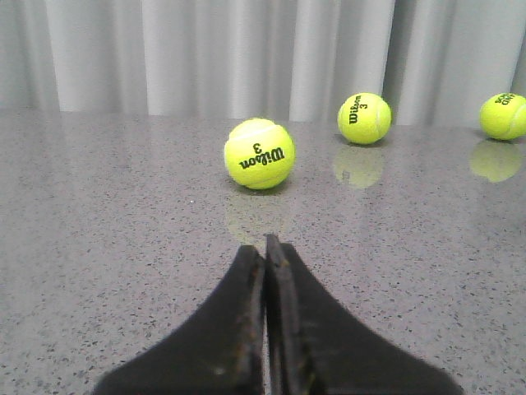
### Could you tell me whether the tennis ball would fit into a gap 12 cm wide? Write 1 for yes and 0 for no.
1

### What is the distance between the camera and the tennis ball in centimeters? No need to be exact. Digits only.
34

